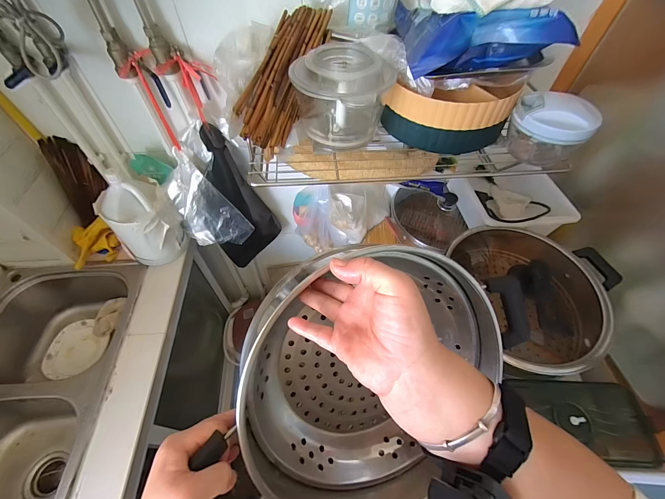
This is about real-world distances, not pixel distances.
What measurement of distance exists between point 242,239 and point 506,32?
77.7 centimetres

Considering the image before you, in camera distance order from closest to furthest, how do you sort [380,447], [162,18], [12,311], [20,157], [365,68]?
1. [380,447]
2. [365,68]
3. [162,18]
4. [20,157]
5. [12,311]

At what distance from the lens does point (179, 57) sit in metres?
0.620

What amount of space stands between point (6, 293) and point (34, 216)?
0.256 m

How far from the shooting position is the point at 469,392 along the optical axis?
0.203 m

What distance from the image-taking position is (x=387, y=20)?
575 millimetres

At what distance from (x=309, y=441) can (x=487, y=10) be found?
0.587 m

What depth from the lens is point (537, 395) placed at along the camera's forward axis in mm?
557

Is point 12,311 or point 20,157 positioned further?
point 12,311

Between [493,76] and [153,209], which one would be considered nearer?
[493,76]

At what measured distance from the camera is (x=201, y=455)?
0.279 meters

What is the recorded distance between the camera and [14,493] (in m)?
0.781

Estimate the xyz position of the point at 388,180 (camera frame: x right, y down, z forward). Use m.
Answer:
(0.121, -0.150, 0.641)

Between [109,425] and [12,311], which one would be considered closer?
[109,425]

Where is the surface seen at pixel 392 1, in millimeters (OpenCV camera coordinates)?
(113, -469, 555)

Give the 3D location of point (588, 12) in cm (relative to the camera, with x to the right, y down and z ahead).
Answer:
(54.7, -50.5, 62.8)

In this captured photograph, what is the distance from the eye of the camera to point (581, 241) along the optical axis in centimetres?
74.6

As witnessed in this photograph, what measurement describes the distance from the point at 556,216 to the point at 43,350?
5.041ft

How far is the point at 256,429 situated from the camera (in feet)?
1.076

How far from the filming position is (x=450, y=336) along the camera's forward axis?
1.409 ft

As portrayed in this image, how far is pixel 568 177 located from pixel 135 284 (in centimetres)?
123.7

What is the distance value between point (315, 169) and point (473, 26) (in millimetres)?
345

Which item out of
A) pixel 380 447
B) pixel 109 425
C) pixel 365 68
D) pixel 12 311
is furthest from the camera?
pixel 12 311
